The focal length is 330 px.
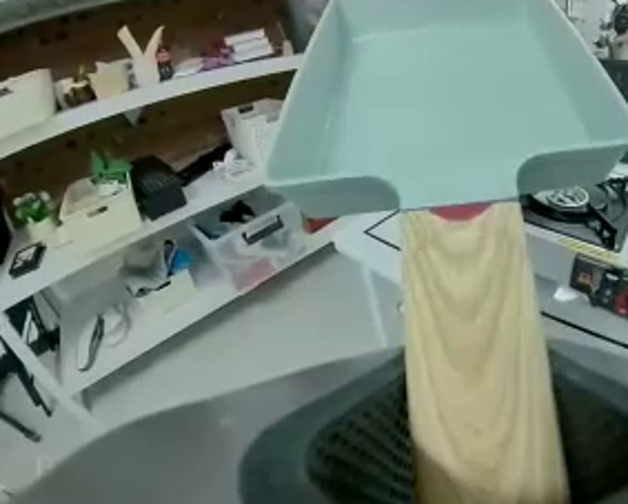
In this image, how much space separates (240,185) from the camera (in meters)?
1.448

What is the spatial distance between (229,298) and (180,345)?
366 millimetres

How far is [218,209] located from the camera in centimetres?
200.1

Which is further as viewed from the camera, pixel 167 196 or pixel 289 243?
pixel 289 243

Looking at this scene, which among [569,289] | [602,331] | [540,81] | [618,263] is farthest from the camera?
[569,289]

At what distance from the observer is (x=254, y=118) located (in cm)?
137.6

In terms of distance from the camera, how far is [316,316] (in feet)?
5.480

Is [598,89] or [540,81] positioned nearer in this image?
[598,89]

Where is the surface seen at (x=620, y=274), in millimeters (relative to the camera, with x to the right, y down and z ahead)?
(335, 44, 278)

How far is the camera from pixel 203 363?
5.267ft

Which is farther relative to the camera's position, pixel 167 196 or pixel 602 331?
pixel 167 196

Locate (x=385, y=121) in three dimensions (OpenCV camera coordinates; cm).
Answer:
(3.2, -6.4, 15.7)

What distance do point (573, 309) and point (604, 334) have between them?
54 millimetres

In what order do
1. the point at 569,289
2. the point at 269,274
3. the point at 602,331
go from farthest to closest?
1. the point at 269,274
2. the point at 569,289
3. the point at 602,331

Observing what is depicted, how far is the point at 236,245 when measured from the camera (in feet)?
4.913

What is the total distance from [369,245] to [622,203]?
43.0 centimetres

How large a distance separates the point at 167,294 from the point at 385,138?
1.553 metres

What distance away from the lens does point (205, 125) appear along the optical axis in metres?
1.886

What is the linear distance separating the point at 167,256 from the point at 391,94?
4.680 ft

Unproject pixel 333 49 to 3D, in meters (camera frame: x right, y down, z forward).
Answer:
(0.004, -0.118, 0.183)

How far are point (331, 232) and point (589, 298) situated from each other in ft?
5.075

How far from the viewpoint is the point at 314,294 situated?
1795mm

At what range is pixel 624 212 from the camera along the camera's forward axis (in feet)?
1.111
